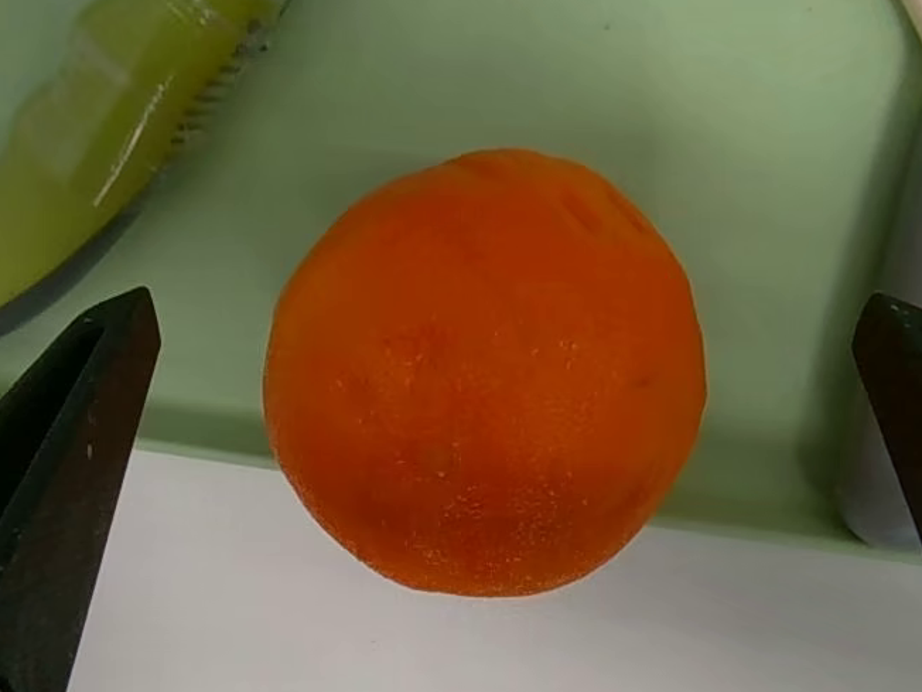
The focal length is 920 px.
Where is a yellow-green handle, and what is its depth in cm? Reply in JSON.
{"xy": [106, 147], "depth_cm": 17.7}
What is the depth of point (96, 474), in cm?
10.5
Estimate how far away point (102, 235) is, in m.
0.186
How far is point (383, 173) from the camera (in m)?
0.194
